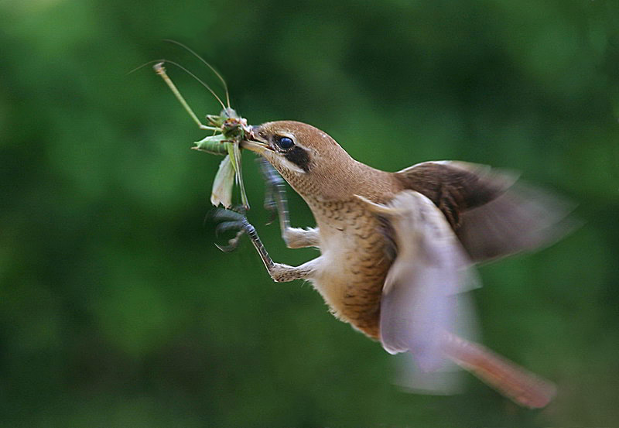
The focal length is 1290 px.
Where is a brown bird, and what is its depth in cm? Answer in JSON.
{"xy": [401, 244], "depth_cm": 53.5}
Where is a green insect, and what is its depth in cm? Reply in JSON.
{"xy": [219, 141], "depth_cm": 55.7}
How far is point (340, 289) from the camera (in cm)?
56.9
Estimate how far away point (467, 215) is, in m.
0.577
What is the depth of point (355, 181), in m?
0.550
